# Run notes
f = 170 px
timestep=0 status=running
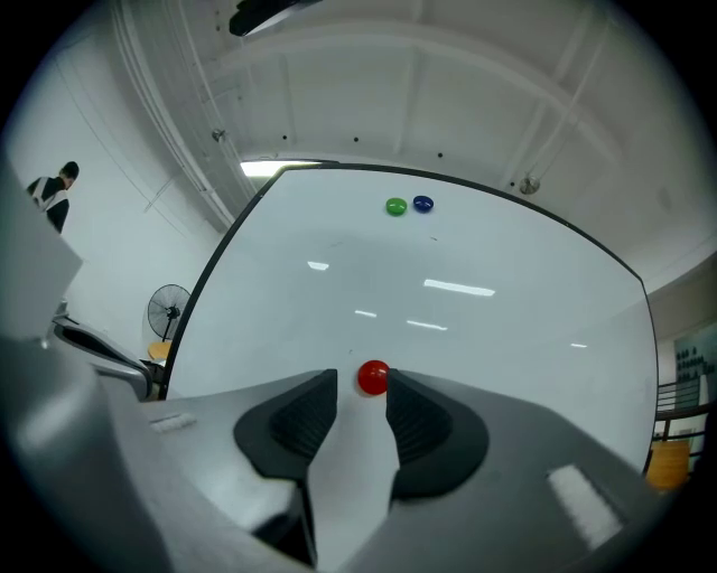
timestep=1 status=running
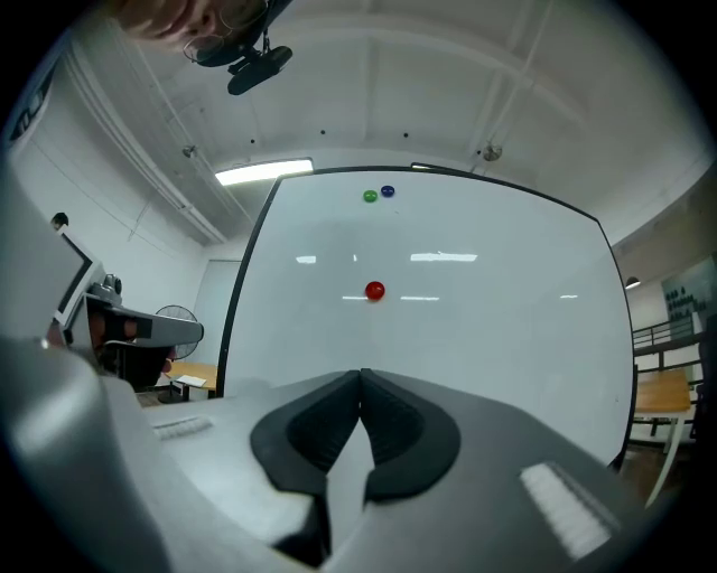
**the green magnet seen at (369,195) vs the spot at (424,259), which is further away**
the green magnet seen at (369,195)

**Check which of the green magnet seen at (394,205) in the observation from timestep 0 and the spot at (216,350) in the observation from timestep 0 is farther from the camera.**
the green magnet seen at (394,205) in the observation from timestep 0

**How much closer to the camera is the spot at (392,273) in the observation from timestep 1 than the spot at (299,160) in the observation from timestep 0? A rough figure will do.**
1.05 metres

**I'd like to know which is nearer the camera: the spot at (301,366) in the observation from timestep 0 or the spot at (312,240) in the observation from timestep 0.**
the spot at (301,366) in the observation from timestep 0

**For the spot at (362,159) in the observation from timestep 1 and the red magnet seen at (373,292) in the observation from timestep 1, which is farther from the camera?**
the spot at (362,159) in the observation from timestep 1

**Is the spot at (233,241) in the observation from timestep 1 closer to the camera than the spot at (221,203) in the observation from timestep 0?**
nope

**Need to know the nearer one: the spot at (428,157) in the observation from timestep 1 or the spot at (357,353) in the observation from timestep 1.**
the spot at (357,353) in the observation from timestep 1

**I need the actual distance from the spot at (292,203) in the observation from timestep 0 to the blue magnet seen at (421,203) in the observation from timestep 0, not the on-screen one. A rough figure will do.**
about 0.19 metres

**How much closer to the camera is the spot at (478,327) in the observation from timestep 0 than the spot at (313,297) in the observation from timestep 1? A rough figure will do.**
0.12 metres

